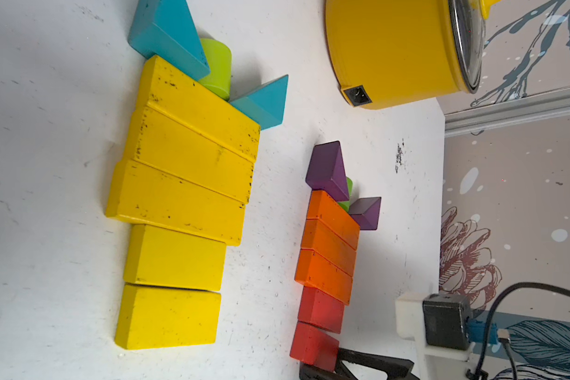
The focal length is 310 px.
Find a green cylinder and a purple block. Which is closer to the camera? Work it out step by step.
Green cylinder: at (219, 55), depth ~ 20.8 cm
Purple block: at (324, 178), depth ~ 29.6 cm
Depths: 20.8 < 29.6
Closer to the camera: green cylinder
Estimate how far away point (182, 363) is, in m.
0.20
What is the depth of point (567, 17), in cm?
52.4
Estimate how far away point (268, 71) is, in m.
0.27
